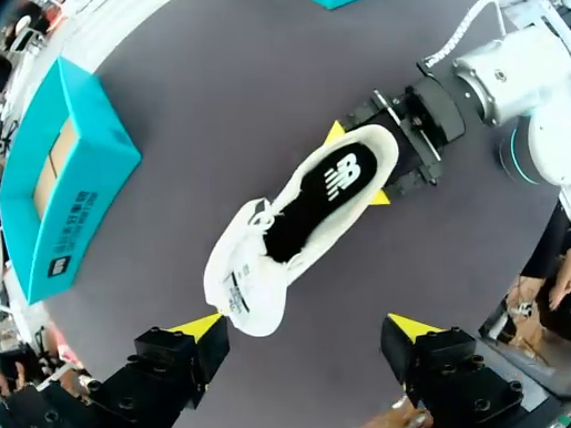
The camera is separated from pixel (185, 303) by 33 cm.
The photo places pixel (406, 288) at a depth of 31 cm.
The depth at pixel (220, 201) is 32 cm.
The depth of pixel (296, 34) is 31 cm.
